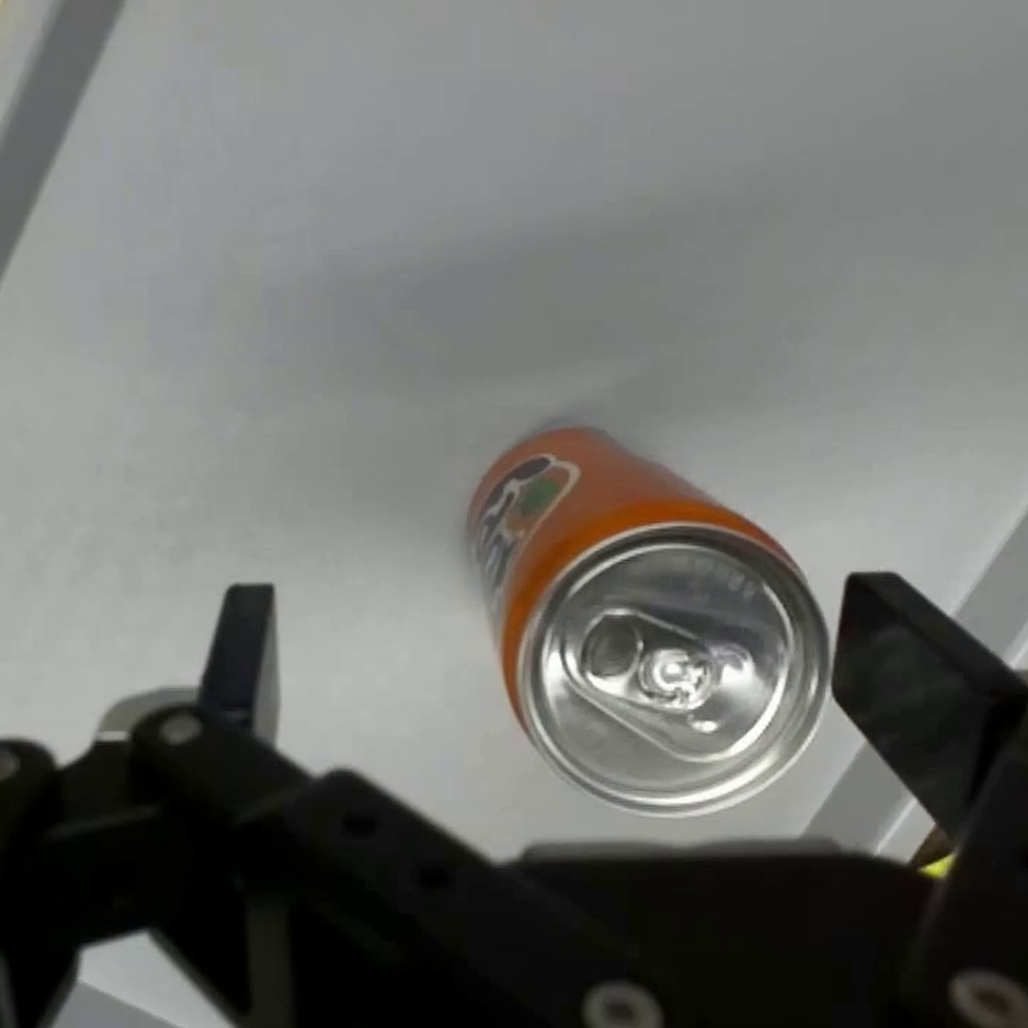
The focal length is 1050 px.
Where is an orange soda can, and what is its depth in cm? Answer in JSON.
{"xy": [660, 633], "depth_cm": 19.6}
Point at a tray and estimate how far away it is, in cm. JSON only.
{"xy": [838, 240], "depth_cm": 26.9}
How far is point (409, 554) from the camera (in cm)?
28.9
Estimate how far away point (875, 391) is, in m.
0.277
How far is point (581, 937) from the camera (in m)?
0.077
